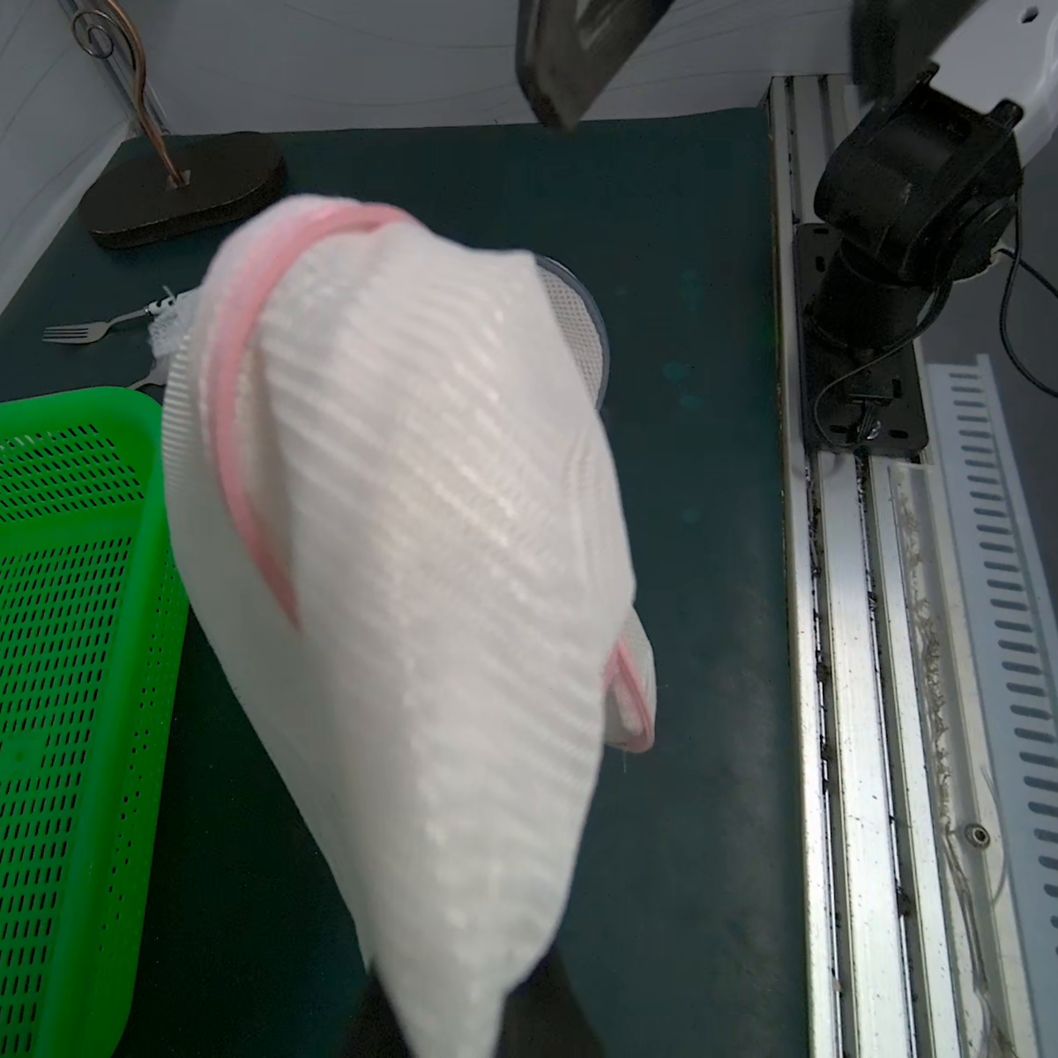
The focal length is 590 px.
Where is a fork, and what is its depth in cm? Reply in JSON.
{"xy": [70, 332], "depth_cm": 55.2}
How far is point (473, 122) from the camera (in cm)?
67.1
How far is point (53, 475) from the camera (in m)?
0.408
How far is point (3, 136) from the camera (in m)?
0.606
